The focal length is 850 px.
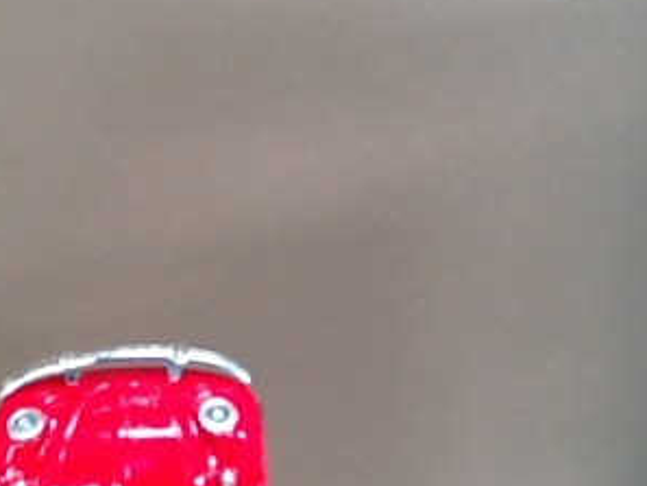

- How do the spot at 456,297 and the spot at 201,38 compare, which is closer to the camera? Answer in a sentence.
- When the spot at 456,297 and the spot at 201,38 are compared by distance to the camera, the closer is the spot at 201,38.
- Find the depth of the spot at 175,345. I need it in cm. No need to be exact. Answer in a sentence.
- The depth at the spot at 175,345 is 26 cm.
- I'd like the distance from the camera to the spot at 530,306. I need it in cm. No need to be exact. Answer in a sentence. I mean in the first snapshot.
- Looking through the camera, the spot at 530,306 is about 29 cm away.
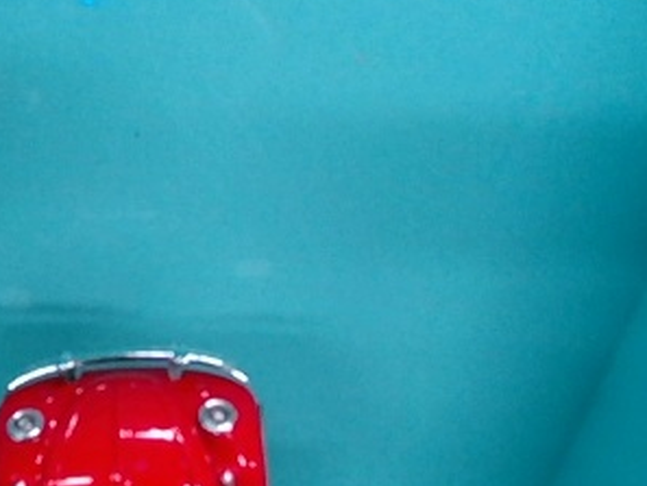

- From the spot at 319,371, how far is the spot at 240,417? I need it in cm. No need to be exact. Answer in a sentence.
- The estimated distance from the spot at 240,417 to the spot at 319,371 is 5 cm.
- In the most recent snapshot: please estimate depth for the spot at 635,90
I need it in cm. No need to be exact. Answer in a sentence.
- The spot at 635,90 is at a depth of 19 cm.
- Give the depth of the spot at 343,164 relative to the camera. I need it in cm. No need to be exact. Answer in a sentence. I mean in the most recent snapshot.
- The distance between the lens and the spot at 343,164 is 18 cm.
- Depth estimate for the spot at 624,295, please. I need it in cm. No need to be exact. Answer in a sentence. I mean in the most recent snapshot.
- Along the camera's viewing axis, the spot at 624,295 is 21 cm out.
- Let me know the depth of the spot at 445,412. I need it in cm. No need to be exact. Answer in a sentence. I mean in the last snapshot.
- Measured from the camera, the spot at 445,412 is 21 cm away.
